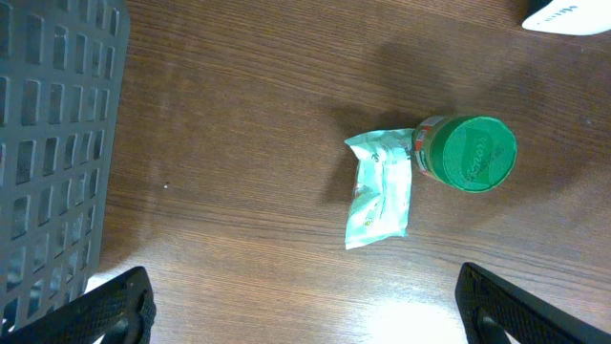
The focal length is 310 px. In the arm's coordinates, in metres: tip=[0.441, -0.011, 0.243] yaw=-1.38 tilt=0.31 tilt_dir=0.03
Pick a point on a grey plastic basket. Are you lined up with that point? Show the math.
Grey plastic basket: pixel (62, 34)
Spot straight below the gripper: (294, 169)
Gap right in the picture ≈ -0.163 m
Gap up in the picture ≈ 0.110 m
Picture right, in the arm's axes = (cos(yaw), sin(yaw)) = (cos(-1.38), sin(-1.38)) = (0.190, -0.982)
Picture up, in the arm's axes = (-sin(yaw), cos(yaw)) = (0.982, 0.190)
Move = gap right × picture right + gap up × picture up = -0.163 × (0.190, -0.982) + 0.110 × (0.982, 0.190) = (0.077, 0.181) m
New position = tip + move = (0.441, -0.011) + (0.077, 0.181) = (0.518, 0.170) m
Distance to move = √(0.077² + 0.181²) = 0.197 m
Lined up (within 0.02 m)? 0.197 ≥ 0.02, so no
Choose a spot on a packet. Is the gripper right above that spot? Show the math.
Packet: pixel (380, 147)
Spot straight below the gripper: (294, 169)
Gap right in the picture ≈ 0.082 m
Gap up in the picture ≈ 0.028 m
Picture right, in the arm's axes = (cos(yaw), sin(yaw)) = (cos(-1.38), sin(-1.38)) = (0.190, -0.982)
Picture up, in the arm's axes = (-sin(yaw), cos(yaw)) = (0.982, 0.190)
Move = gap right × picture right + gap up × picture up = 0.082 × (0.190, -0.982) + 0.028 × (0.982, 0.190) = (0.043, -0.075) m
New position = tip + move = (0.441, -0.011) + (0.043, -0.075) = (0.484, -0.086) m
Distance to move = √(0.043² + (-0.075)²) = 0.086 m
Lined up (within 0.02 m)? 0.086 ≥ 0.02, so no
